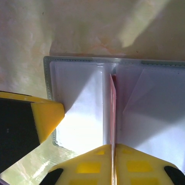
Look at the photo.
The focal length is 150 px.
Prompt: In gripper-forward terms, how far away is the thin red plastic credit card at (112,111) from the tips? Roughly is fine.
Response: 0.04 metres or so.

